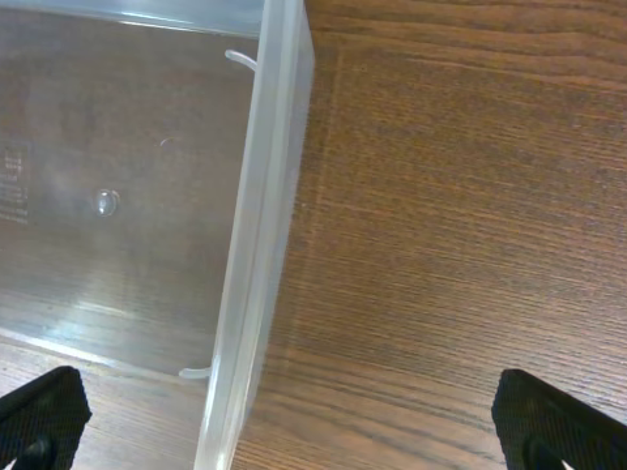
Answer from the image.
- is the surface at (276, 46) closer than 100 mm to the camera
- yes
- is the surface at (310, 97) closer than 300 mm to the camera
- yes
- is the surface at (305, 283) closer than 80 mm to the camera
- no
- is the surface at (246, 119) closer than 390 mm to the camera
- yes
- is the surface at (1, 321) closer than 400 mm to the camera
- yes
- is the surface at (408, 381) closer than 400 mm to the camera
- yes
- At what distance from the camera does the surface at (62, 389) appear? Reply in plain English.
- The camera sees the surface at (62, 389) at a depth of 83 mm.
